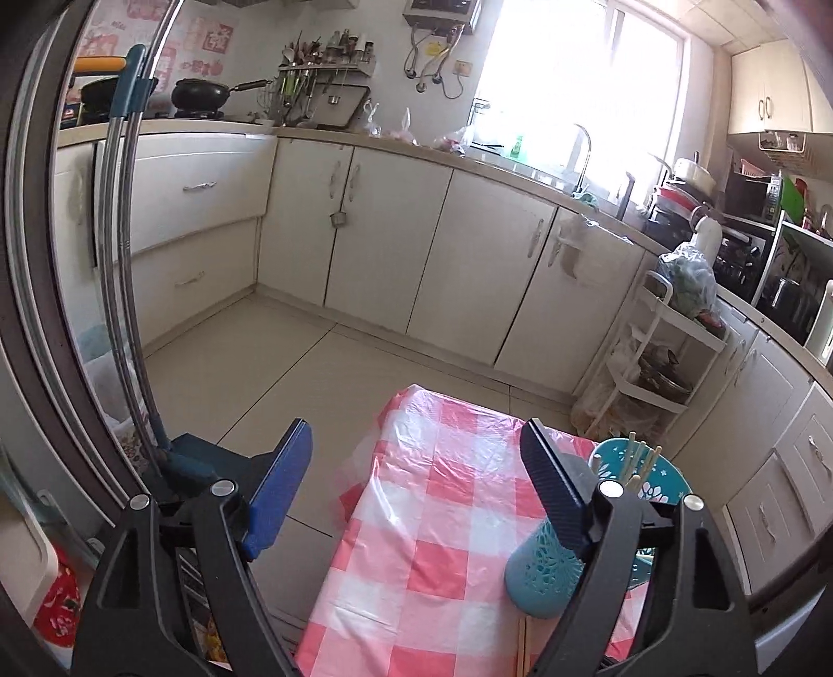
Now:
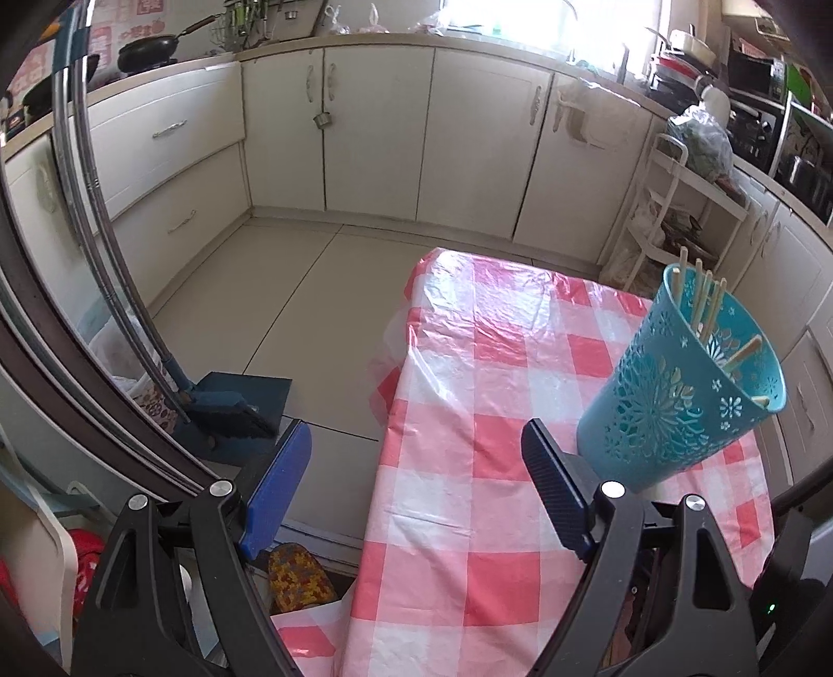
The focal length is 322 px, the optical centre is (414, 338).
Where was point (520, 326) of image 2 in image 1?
[473, 468]
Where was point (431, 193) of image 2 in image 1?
[424, 311]
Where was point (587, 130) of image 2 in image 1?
[579, 267]
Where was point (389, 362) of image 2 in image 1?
[353, 478]
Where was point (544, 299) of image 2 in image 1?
[500, 445]
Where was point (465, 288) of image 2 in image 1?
[431, 428]
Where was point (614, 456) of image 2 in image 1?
[531, 588]
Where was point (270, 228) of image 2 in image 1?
[269, 309]
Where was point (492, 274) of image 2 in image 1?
[458, 417]
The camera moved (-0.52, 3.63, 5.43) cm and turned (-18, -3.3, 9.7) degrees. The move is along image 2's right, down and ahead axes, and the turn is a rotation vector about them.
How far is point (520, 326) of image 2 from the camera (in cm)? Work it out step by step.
Same point in image 1: (473, 468)
Lens distortion: too large to triangulate
Depth by eye ≈ 33.0 cm
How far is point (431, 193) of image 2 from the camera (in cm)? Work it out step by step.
Same point in image 1: (424, 311)
Lens distortion: too large to triangulate
Depth by eye ≈ 107.2 cm
